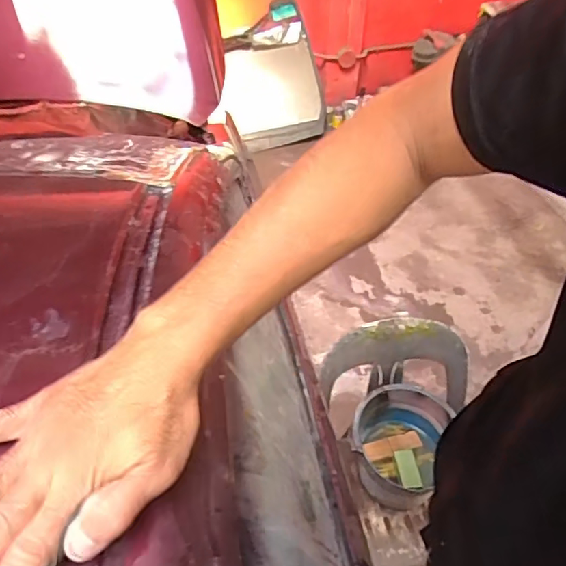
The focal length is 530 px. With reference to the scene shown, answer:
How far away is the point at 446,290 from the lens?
2442mm

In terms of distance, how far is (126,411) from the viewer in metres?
0.325

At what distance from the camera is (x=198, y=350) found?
343 mm

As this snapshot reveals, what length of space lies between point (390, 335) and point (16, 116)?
66.61 inches

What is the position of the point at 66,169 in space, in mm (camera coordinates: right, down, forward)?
(-284, -149, 682)

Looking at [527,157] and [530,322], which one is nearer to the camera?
[527,157]

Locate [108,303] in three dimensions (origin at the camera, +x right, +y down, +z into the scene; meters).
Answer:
(-0.154, 0.018, 0.463)

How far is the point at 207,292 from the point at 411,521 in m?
1.260

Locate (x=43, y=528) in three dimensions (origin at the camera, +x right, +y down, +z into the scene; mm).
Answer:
(-136, 139, 297)

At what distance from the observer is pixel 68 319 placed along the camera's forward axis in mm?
440

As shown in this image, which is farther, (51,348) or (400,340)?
(400,340)

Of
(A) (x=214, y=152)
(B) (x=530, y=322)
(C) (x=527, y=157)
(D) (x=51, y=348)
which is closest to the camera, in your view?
(C) (x=527, y=157)

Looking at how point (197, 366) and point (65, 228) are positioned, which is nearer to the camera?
point (197, 366)

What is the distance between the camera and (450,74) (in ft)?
1.106

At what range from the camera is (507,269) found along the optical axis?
254.8 centimetres

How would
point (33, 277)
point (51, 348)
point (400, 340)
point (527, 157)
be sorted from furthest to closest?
point (400, 340), point (33, 277), point (51, 348), point (527, 157)

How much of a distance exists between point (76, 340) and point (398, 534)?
120.6 cm

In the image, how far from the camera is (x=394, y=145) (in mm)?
363

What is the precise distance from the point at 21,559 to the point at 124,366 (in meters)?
0.118

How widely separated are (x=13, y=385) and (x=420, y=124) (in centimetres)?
34.5

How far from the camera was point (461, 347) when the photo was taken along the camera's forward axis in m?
1.390

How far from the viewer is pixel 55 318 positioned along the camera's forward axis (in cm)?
43.5

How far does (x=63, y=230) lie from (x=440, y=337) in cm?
106.0
